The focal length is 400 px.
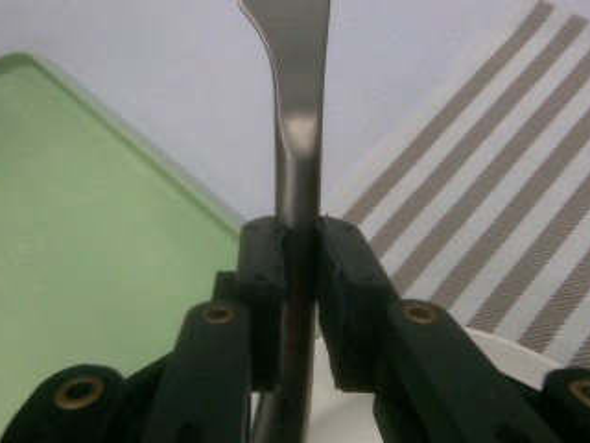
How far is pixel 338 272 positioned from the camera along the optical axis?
75mm

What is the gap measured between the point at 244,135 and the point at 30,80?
0.21m

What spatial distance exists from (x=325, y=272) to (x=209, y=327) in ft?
0.10

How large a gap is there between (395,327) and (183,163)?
0.25m

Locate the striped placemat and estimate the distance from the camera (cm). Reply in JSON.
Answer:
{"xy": [535, 185], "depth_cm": 25.0}

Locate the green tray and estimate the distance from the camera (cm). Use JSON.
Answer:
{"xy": [10, 257], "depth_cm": 26.9}

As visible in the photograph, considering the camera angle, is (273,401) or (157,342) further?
(157,342)

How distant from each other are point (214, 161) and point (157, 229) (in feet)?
0.21

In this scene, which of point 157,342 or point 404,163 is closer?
point 157,342

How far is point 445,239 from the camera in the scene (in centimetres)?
24.4

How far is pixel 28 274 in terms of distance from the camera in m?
0.26

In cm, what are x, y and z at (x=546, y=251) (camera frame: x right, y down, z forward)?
(13.9, 1.7, 23.4)

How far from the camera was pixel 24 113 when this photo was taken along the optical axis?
32.2 cm

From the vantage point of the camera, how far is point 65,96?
0.32m

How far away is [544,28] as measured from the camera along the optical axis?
295mm

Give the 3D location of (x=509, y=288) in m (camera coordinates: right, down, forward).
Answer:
(0.116, 0.037, 0.228)

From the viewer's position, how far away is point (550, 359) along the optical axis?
20.7cm

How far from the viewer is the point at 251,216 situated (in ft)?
0.87
